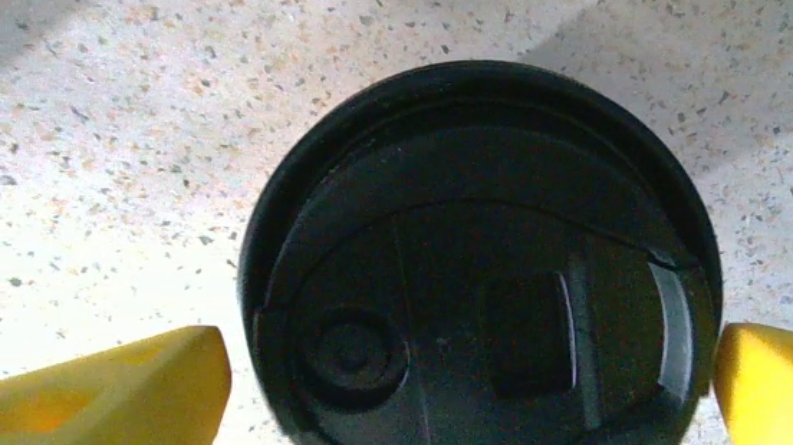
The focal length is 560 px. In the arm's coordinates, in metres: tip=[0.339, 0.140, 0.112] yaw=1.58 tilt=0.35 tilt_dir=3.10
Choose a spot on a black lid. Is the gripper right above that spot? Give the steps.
Black lid: at (480, 274)
Where the gripper would land: (470, 353)
Gap right in the image ≈ 0.001 m
Gap up in the image ≈ 0.014 m
Image right, in the arm's axes = (cos(yaw), sin(yaw)) = (cos(1.58), sin(1.58)) = (-0.009, 1.000)
Image up, in the arm's axes = (-sin(yaw), cos(yaw)) = (-1.000, -0.009)
Move = gap right × image right + gap up × image up = 0.001 × (-0.009, 1.000) + 0.014 × (-1.000, -0.009) = (-0.014, 0.001) m
Goal = tip + move = (0.339, 0.140) + (-0.014, 0.001) = (0.325, 0.141) m
Distance to move = √((-0.014)² + 0.001²) = 0.014 m
Lined up (within 0.02 m)? 0.014 < 0.02, so yes
